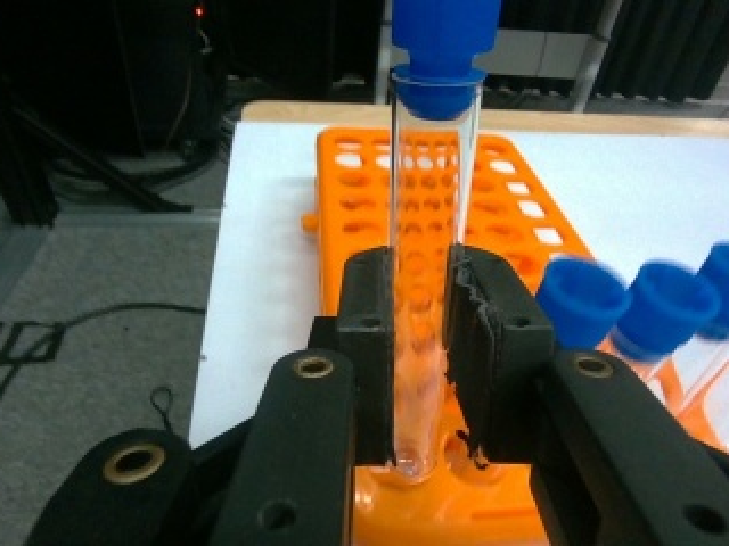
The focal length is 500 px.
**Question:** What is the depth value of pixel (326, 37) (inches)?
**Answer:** 60.9 in

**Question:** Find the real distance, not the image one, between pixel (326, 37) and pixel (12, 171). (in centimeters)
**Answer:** 94.4 cm

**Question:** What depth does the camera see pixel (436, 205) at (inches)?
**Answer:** 3.1 in

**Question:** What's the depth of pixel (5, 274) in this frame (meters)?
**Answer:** 1.137 m

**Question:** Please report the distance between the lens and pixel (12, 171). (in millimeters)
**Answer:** 1178 mm

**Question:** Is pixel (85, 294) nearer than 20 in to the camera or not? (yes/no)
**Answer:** no

